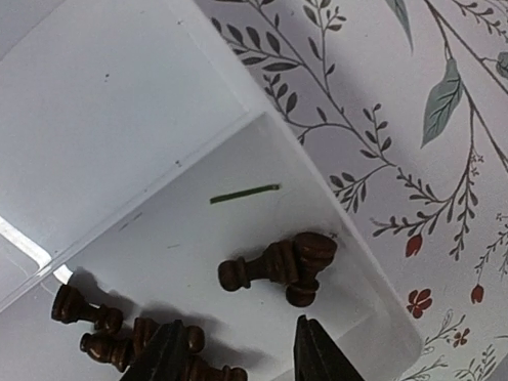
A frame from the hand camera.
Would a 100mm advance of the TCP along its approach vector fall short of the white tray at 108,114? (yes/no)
No
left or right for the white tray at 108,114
Left
